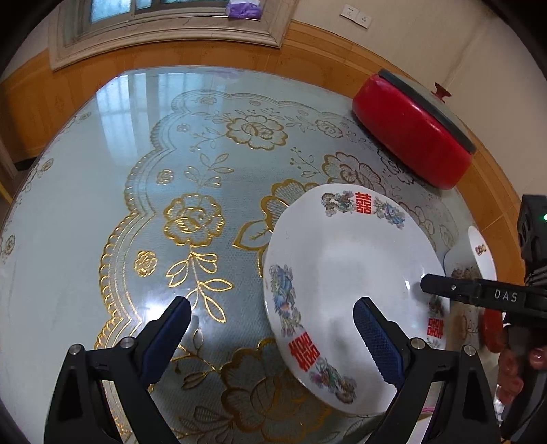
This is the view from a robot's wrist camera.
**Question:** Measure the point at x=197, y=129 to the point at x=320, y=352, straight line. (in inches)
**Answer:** Roughly 10.5 in.

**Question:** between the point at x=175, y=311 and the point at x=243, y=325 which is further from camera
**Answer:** The point at x=243, y=325.

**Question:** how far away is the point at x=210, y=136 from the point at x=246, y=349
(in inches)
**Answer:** Roughly 8.9 in.

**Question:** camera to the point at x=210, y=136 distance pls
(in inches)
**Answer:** Roughly 8.8 in.

